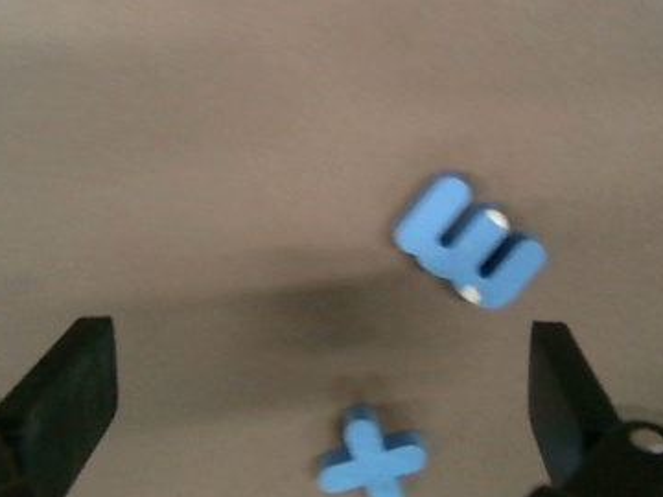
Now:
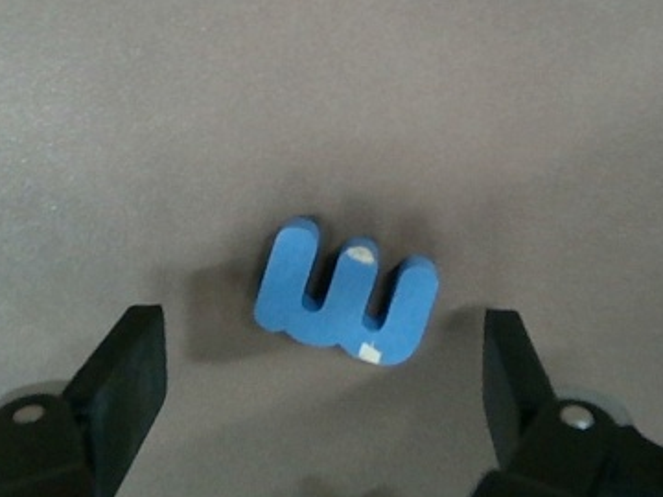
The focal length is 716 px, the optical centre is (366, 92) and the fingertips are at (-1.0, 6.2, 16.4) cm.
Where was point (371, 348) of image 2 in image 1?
[474, 290]
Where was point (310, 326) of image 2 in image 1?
[434, 257]
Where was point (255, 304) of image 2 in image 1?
[396, 227]
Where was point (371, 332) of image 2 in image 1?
[478, 278]
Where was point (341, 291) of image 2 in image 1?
[469, 240]
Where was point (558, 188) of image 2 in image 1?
[649, 222]
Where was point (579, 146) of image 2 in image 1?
out of view
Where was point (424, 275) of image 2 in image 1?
[536, 249]
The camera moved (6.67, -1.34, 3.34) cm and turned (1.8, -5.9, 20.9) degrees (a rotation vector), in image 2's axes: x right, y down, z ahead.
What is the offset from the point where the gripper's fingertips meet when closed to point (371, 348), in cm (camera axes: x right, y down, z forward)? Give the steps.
Match in image 1: (474, 290)
Lens distortion: small
Corrected for the turn = (474, 290) rotated by (-1.8, 5.9, -20.9) degrees = (621, 252)
Disparity in x = 621 - 371 = 250 px
Pixels from centre = 621 - 366 = 255 px
Depth = (focal length × move right - pixels from centre × move ahead) / disparity = (716 × 6.67 - 255 × 3.34) / 250 = (4775.72 - 851.7) / 250 = 3924.02 / 250 = 15.7 cm
Right of the camera = (x - centre x) × depth / focal length = (371 - 366) × 15.7 / 716 = 0.1 cm
Down from the camera = (y - centre y) × depth / focal length = (348 - 92) × 15.7 / 716 = 5.6 cm
From the fingertips = (right, down, depth) - fingertips = (0.1, 5.6, 15.7) - (-1.0, 6.2, 16.4) = (1.1, -0.6, -0.7) cm
Would closing now pinch that exact spot? yes
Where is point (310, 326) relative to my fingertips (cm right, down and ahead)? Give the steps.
Match in image 1: (434, 257)
Lens distortion: small
Corrected for the turn = (434, 257) rotated by (-1.8, 5.9, -20.9) degrees = (569, 234)
Disparity in x = 569 - 310 = 259 px
Pixels from centre = 569 - 366 = 203 px
Depth = (focal length × move right - pixels from centre × move ahead) / disparity = (716 × 6.67 - 203 × 3.34) / 259 = (4775.72 - 678.02) / 259 = 4097.7 / 259 = 15.8 cm
Right of the camera = (x - centre x) × depth / focal length = (310 - 366) × 15.8 / 716 = -1.2 cm
Down from the camera = (y - centre y) × depth / focal length = (326 - 92) × 15.8 / 716 = 5.2 cm
From the fingertips = (right, down, depth) - fingertips = (-1.2, 5.2, 15.8) - (-1.0, 6.2, 16.4) = (-0.2, -1.0, -0.6) cm
Would closing now pinch that exact spot? maybe
